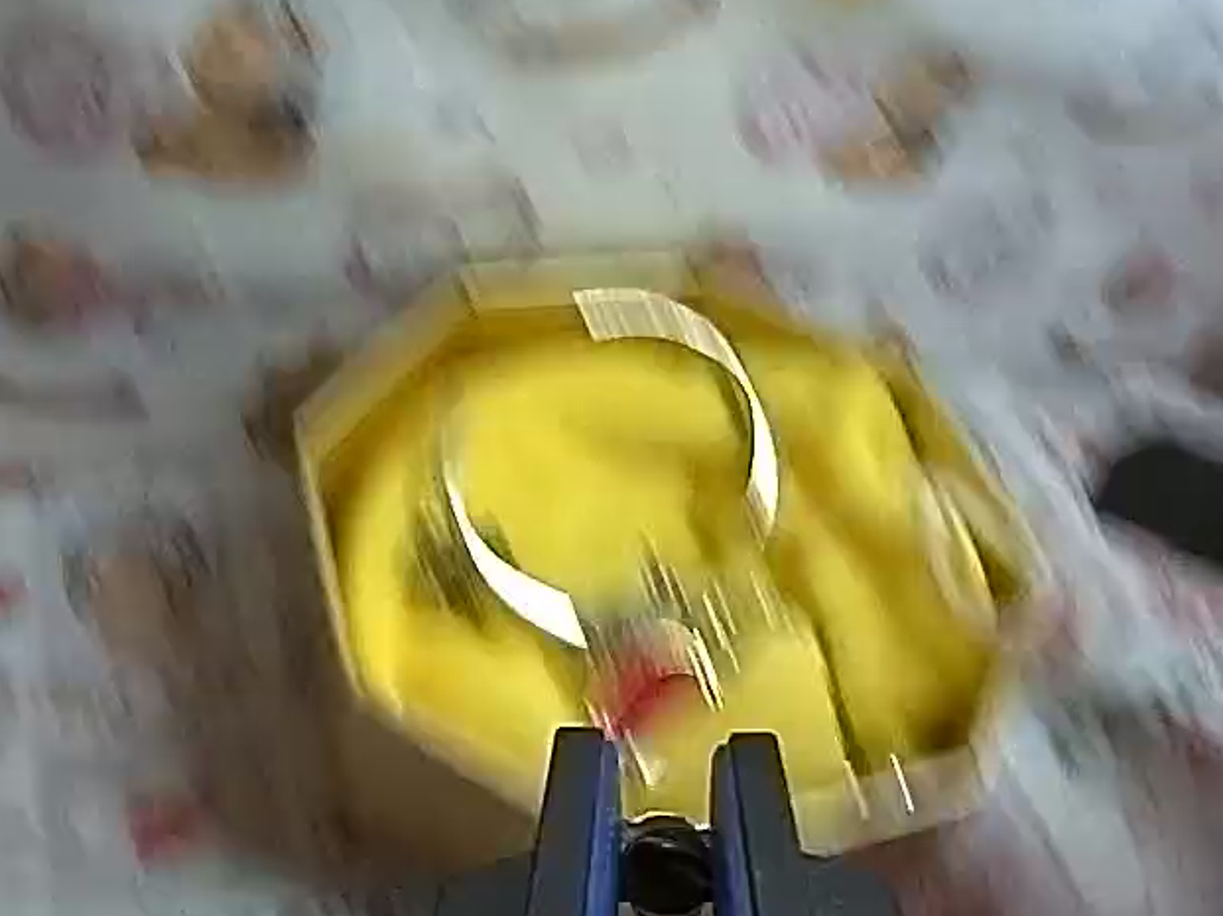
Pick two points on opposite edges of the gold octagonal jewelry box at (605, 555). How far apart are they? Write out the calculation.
Physical size ≈ 11.7 cm
Edges: (317, 567), (1024, 538)
Apparent size = √((1024 − 317)² + (567 − 538)²) = 708 px
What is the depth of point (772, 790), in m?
0.109
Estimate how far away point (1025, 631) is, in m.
0.187
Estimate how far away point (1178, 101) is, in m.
0.250
